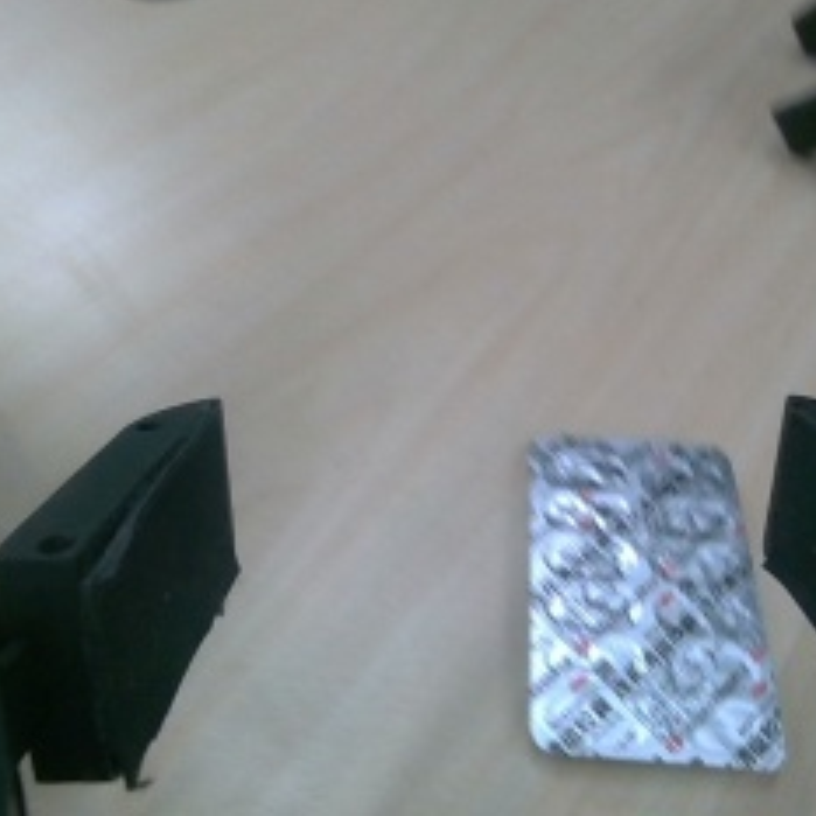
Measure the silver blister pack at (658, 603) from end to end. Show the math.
Actual size ≈ 8.6 cm
Endpoints: (658, 443), (658, 761)
Apparent size = 761 - 443 = 318 px
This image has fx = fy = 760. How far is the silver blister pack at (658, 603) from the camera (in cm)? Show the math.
Depth = focal length * actual size / apparent size = 760 * 8.6 / 318 = 20.6 cm
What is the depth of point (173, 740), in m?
0.179
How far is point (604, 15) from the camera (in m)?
0.391
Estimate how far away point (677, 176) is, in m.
0.311
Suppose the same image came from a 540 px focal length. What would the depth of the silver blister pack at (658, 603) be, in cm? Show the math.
Depth = focal length * actual size / apparent size = 540 * 8.6 / 318 = 14.6 cm
